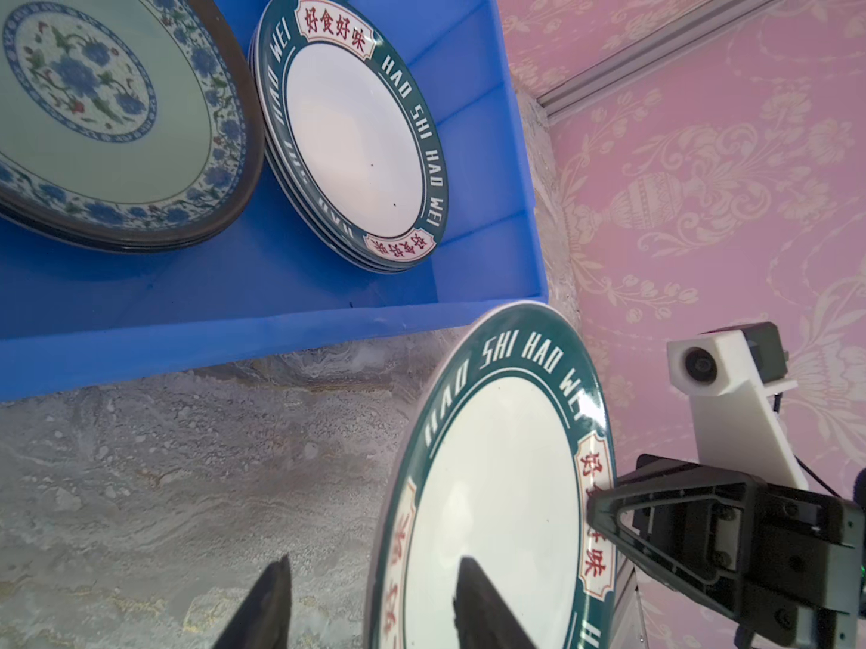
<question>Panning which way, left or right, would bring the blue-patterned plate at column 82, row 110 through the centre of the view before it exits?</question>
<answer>left</answer>
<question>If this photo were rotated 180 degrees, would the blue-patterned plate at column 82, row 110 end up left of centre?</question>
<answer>no</answer>
